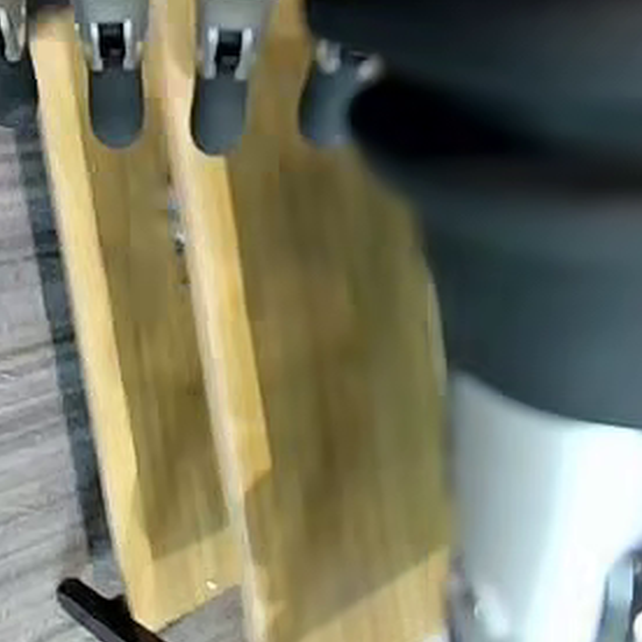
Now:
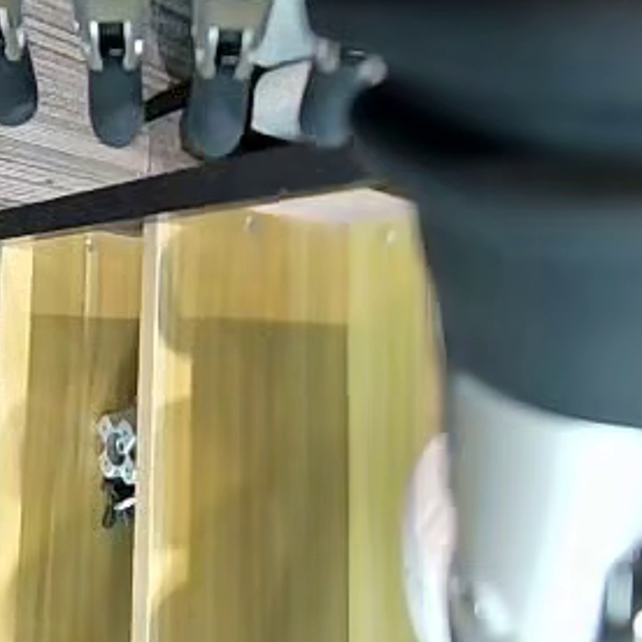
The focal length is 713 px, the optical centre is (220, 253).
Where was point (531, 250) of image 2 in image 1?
on the gripper
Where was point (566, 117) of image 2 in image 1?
on the gripper
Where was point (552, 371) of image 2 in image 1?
on the gripper
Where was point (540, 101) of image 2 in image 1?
on the gripper
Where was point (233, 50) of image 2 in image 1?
on the gripper
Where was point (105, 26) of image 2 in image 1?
on the gripper
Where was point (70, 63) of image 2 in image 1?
out of view
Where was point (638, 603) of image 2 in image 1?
on the gripper
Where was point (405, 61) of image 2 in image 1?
on the gripper
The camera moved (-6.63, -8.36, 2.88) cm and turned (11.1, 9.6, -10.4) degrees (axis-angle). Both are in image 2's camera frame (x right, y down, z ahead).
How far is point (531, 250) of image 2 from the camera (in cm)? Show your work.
In image 1: it moves with the camera, so can't triangulate
Depth by eye: about 5.5 cm
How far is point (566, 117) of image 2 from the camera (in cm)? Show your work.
In image 1: it moves with the camera, so can't triangulate
Depth by eye: about 4.8 cm
